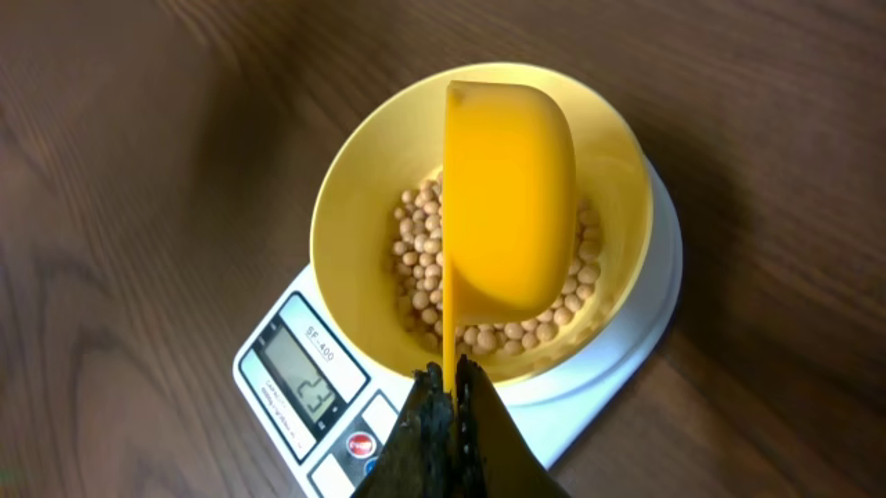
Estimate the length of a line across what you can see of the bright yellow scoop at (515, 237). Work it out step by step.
Physical size ≈ 3.0 cm
Opposite edges: (443, 237), (573, 237)
Size in pixels = 573 - 443 = 130 px
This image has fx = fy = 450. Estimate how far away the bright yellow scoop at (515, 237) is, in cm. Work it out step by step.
Depth = focal length × physical size / size in pixels = 450 × 3.0 / 130 = 10.4 cm
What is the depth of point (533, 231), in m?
0.098
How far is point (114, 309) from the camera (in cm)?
31.4
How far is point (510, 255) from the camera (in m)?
0.098
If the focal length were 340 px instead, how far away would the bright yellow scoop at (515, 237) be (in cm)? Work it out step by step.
Depth = focal length × physical size / size in pixels = 340 × 3.0 / 130 = 7.8 cm
